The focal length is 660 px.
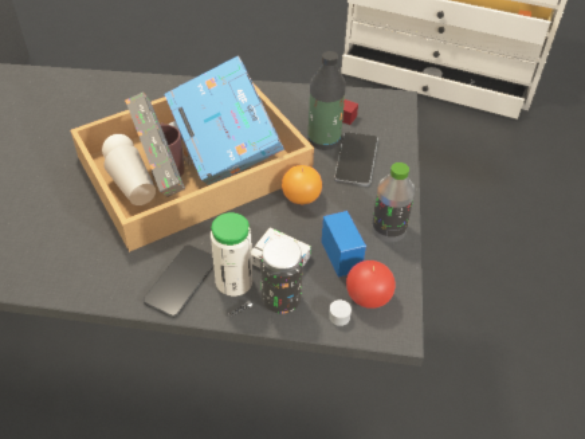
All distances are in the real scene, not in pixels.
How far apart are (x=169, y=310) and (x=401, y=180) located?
1.483 feet

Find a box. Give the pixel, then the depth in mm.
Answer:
(223, 121), 1285 mm

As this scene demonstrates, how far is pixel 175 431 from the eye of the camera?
186.0 centimetres

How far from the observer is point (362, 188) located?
4.381 ft

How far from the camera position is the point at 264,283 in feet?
3.57

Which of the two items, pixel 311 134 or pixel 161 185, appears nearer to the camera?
pixel 161 185

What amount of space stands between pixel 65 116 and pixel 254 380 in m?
0.96

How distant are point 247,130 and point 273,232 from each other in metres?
0.21

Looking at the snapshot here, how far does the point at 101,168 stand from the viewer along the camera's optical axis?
135.5 cm

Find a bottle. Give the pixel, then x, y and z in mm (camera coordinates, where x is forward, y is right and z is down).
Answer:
[393, 204], at (1171, 173, -26)

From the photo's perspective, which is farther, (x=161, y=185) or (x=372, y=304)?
(x=161, y=185)

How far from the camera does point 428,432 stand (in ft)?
6.20

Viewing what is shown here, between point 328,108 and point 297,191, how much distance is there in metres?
0.19

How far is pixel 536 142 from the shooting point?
2694 mm

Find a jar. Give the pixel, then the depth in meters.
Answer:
(232, 254), 1.063 meters

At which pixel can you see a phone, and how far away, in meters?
[356,159], 1.380 meters

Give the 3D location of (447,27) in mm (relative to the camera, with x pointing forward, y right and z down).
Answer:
(2697, 613, -765)

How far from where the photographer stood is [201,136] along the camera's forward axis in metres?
1.29

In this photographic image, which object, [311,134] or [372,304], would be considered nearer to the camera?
[372,304]

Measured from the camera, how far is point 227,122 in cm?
128.3

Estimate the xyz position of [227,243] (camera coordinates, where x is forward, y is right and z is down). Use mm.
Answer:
(1047, -103, 38)
